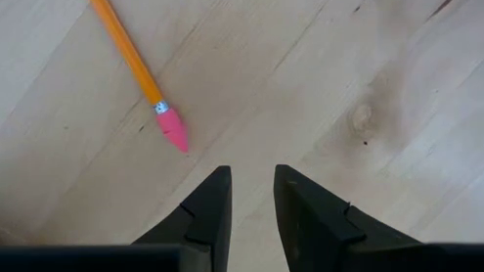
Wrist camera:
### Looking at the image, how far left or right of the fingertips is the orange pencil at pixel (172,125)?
4 cm left

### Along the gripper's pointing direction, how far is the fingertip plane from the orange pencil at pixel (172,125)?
6 cm

